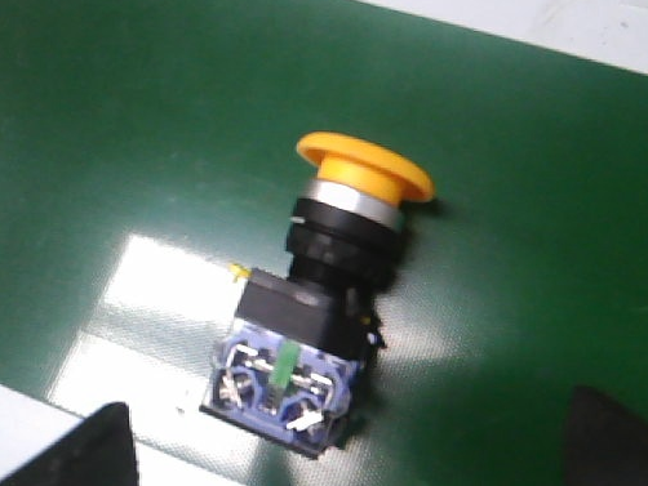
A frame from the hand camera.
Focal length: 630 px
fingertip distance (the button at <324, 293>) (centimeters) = 5
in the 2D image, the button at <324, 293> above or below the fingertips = above
